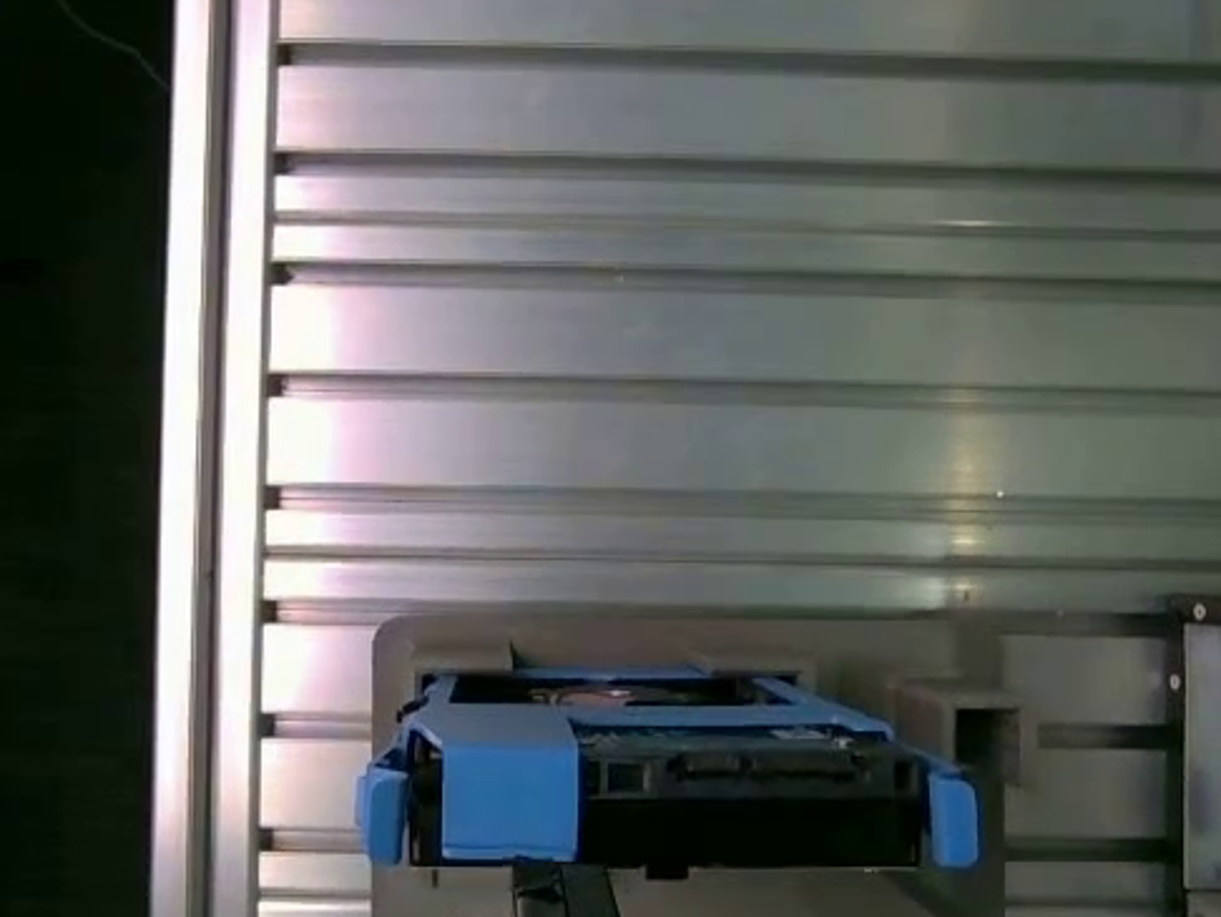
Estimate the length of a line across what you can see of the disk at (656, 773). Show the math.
Physical size ≈ 11.4 cm
Edges: (365, 768), (968, 779)
Apparent size = √((968 - 365)² + (779 - 768)²) = 603 px
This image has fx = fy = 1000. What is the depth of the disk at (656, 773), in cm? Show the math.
Depth = focal length × physical size / apparent size = 1000 × 11.4 / 603 = 18.9 cm
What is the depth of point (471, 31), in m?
0.355
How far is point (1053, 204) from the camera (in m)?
0.354
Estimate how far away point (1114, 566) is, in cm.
35.1
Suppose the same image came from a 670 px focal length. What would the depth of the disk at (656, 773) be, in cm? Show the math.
Depth = focal length × physical size / apparent size = 670 × 11.4 / 603 = 12.7 cm
